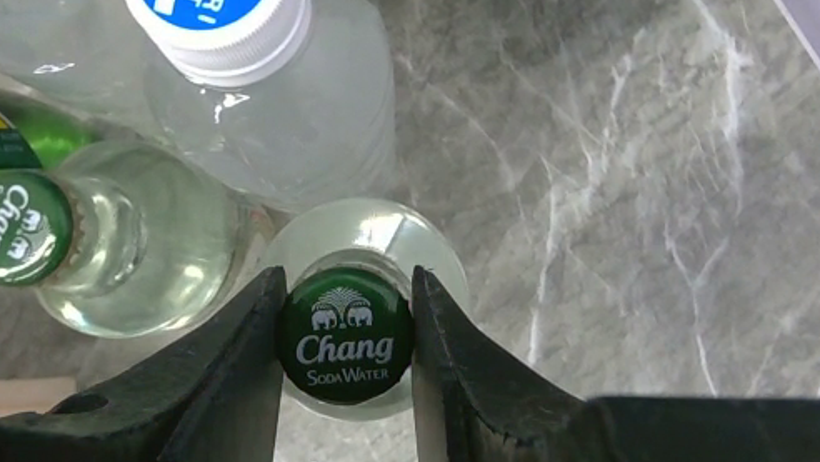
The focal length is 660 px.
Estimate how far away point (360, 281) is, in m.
0.117
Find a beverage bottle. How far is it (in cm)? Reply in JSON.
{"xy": [279, 102], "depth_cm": 14.2}
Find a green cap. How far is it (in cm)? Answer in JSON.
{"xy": [15, 227], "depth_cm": 14.7}
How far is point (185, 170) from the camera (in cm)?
20.7
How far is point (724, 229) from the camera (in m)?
0.308
